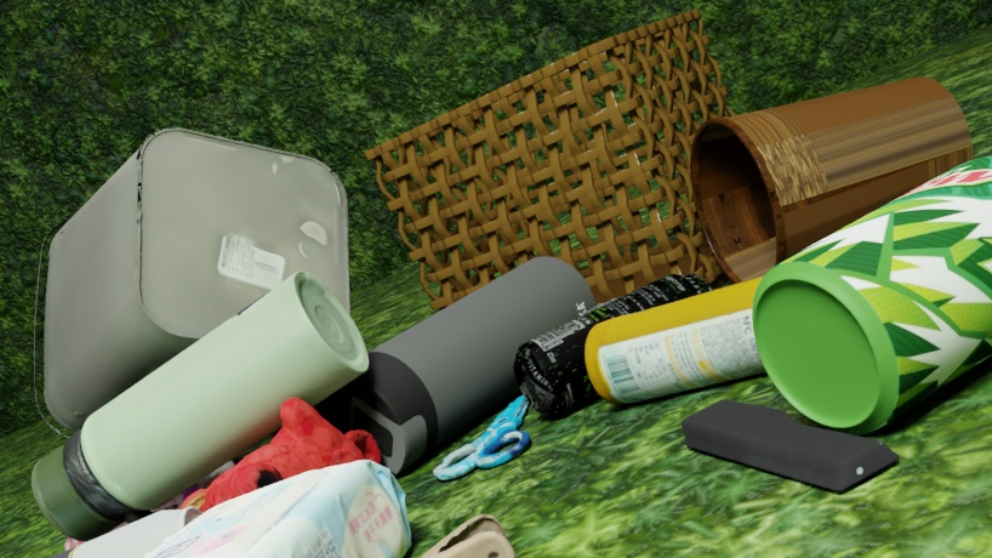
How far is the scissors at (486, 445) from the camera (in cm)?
73.8
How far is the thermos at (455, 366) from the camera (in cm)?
82.4
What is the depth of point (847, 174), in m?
0.763
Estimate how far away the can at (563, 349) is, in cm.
73.7
